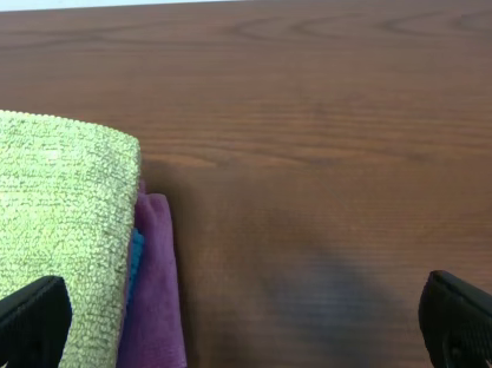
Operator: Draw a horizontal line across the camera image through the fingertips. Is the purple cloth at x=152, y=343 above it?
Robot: no
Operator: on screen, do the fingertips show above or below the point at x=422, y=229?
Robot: below
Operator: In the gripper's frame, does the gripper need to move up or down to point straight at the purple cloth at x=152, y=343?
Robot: down
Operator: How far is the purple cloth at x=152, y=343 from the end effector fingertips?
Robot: approximately 5 inches
